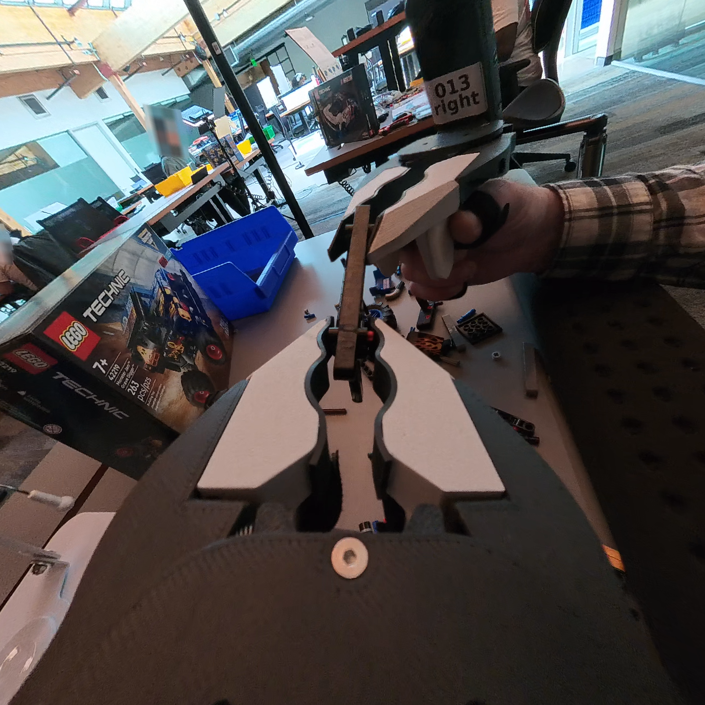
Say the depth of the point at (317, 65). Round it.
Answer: From the viewpoint of this photo, the point at (317, 65) is 161 cm away.
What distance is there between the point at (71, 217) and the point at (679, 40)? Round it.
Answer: The 3D distance between the point at (71, 217) and the point at (679, 40) comes to 535 cm.
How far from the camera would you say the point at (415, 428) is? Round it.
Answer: The camera is separated from the point at (415, 428) by 8 cm.
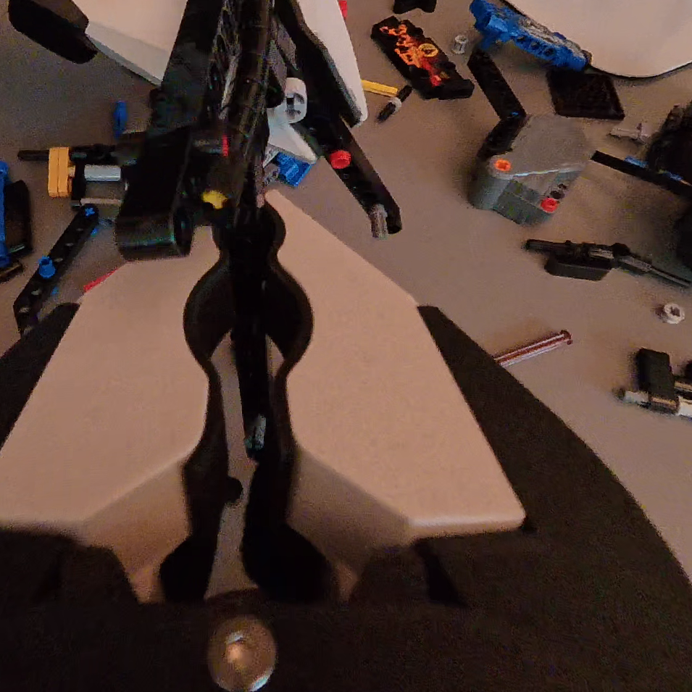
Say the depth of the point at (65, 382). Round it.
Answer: From the viewpoint of this photo, the point at (65, 382) is 8 cm away.
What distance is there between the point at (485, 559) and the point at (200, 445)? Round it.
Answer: The 3D distance between the point at (485, 559) and the point at (200, 445) comes to 3 cm.
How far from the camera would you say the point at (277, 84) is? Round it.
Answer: The camera is separated from the point at (277, 84) by 13 cm.
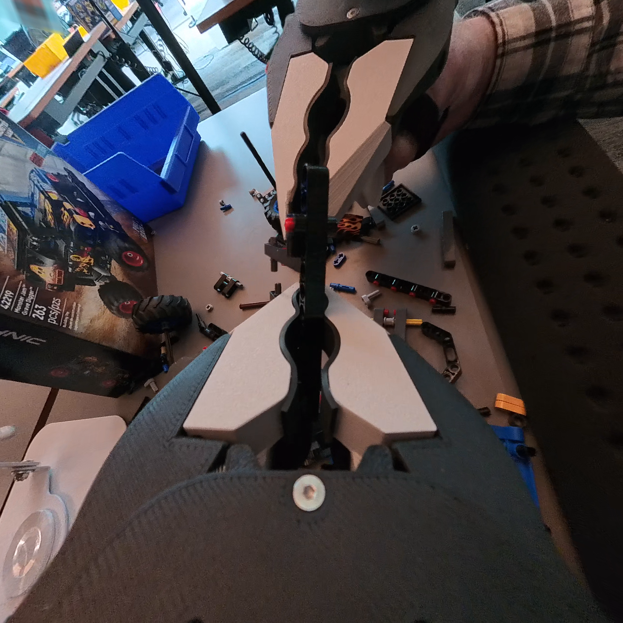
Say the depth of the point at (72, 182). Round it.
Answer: From the viewpoint of this photo, the point at (72, 182) is 32 cm away.
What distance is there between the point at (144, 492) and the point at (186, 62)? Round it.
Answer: The 3D distance between the point at (144, 492) and the point at (186, 62) comes to 160 cm.
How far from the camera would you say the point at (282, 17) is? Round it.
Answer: The camera is separated from the point at (282, 17) by 114 cm.
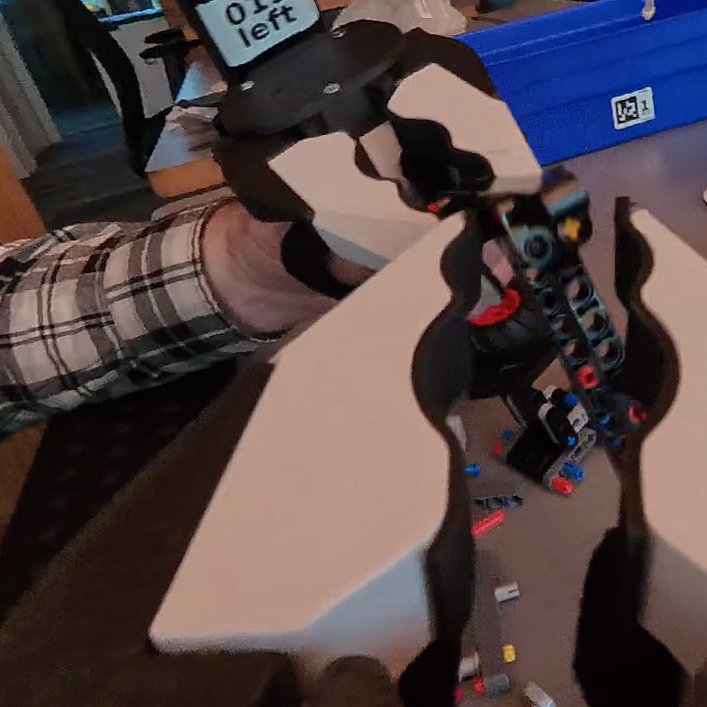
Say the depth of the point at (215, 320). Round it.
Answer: From the viewpoint of this photo, the point at (215, 320) is 38 cm away.
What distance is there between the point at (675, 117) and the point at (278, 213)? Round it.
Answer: The 3D distance between the point at (675, 117) and the point at (278, 213) comes to 53 cm.
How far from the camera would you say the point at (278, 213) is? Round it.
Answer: The camera is separated from the point at (278, 213) by 23 cm.
